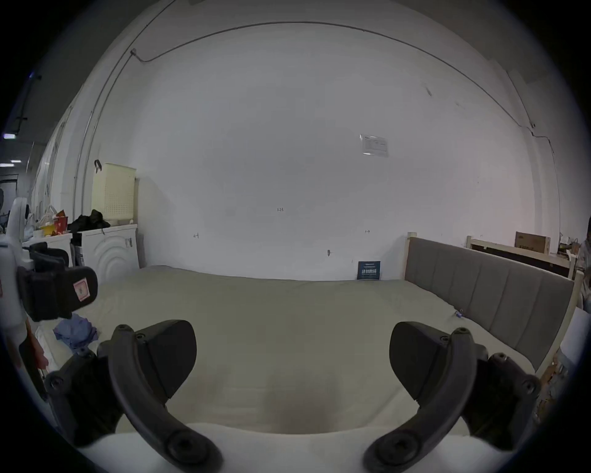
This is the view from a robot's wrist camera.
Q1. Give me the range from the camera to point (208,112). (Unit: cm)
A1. 107.4 centimetres.

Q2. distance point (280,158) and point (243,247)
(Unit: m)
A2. 0.664 metres.

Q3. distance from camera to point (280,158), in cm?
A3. 111.5 centimetres.

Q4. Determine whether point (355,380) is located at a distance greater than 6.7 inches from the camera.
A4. Yep.

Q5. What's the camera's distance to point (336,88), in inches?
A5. 41.0 inches.

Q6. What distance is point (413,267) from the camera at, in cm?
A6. 99.0 centimetres.

